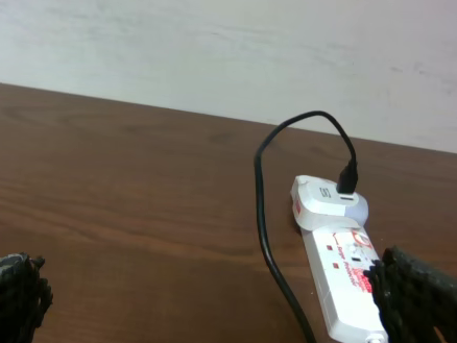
the narrow white power strip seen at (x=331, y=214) offset from gripper (L/R): 13.2 centimeters right
the narrow white power strip along-axis offset from fingertips: 21.8 centimeters
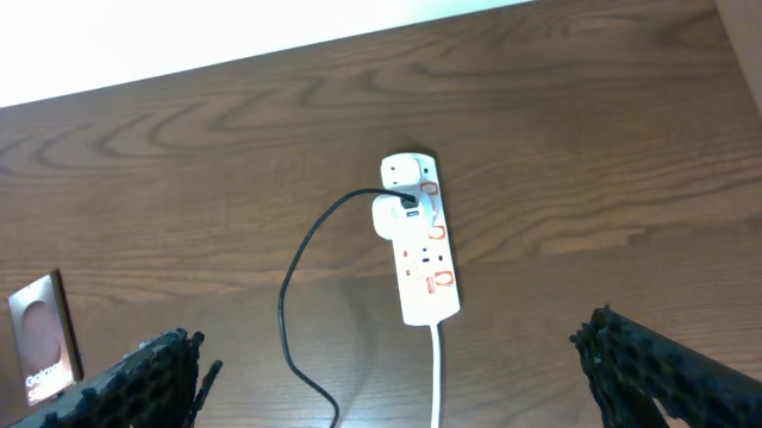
the white adapter offset from gripper (L/R): 3.3 centimeters right
the white adapter along-axis offset from fingertips: 31.3 centimeters
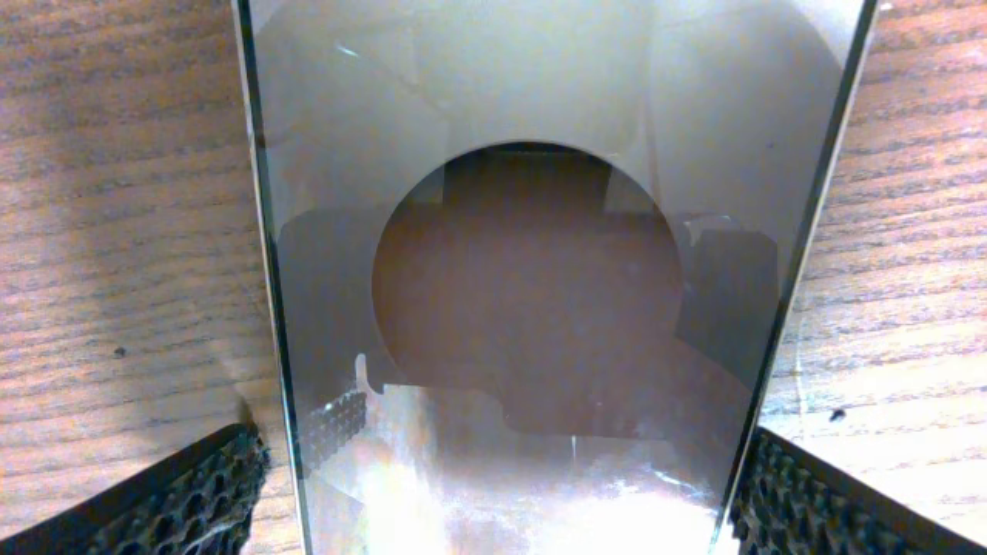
the phone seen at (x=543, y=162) offset from gripper (L/R): 0.8 centimeters right
the phone along-axis offset from fingertips: 0.6 centimeters
